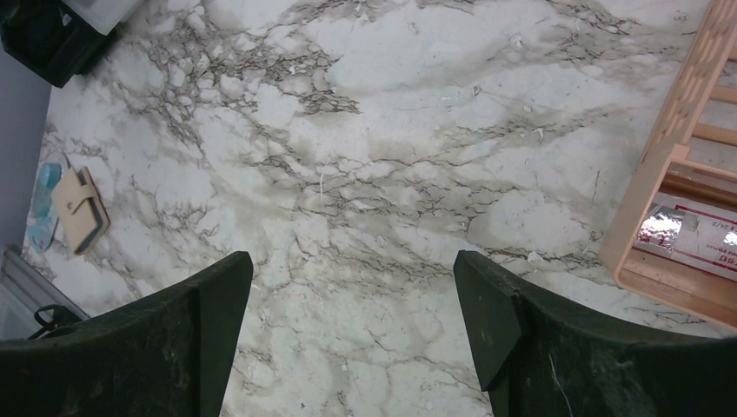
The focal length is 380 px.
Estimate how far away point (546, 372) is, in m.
0.077
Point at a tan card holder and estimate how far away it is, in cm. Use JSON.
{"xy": [75, 197], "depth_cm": 51.5}
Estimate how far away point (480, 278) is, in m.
0.119
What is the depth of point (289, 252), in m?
0.373
